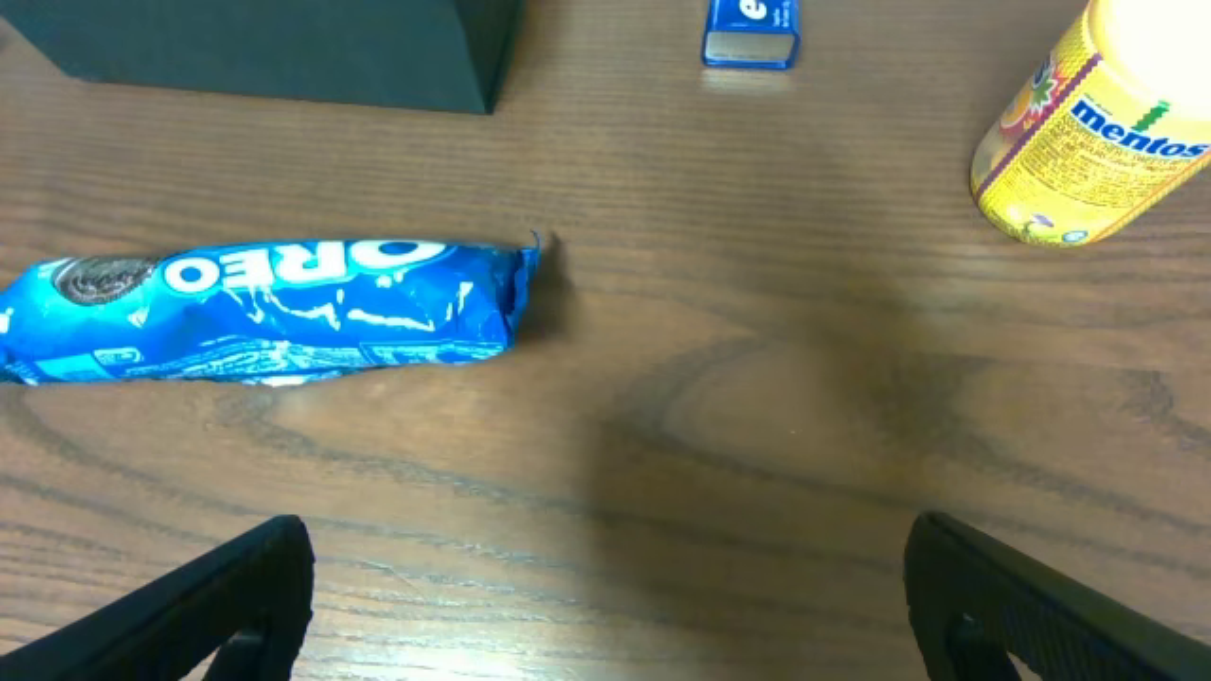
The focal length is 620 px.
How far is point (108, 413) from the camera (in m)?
0.219
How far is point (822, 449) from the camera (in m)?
0.202
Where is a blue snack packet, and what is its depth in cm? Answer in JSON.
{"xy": [288, 313], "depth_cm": 18.3}
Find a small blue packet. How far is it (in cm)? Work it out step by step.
Pixel: (750, 40)
Opposite edges: (704, 34), (799, 34)
Size in pixels = 799 − 704 = 95 px
True size ≈ 3.8 cm
Distance = focal length × true size ÷ size in pixels = 620 × 3.8 ÷ 95 = 24.8 cm
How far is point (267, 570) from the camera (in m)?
0.085
